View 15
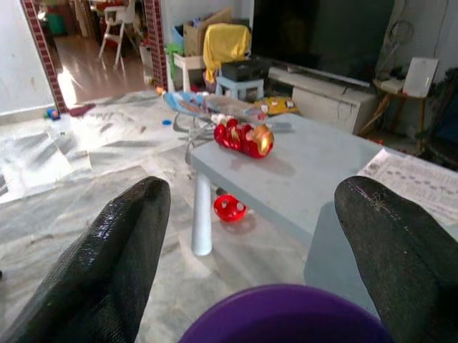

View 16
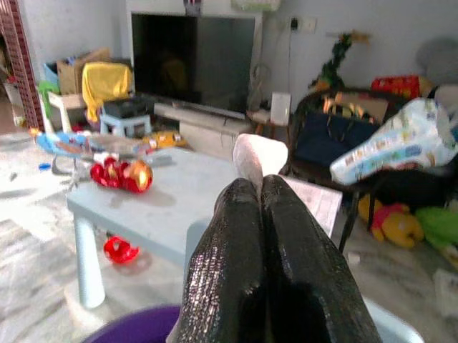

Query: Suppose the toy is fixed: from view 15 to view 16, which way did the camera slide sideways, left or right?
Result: right
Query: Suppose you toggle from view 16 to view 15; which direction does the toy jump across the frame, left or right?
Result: right
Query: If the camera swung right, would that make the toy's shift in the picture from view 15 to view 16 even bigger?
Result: yes
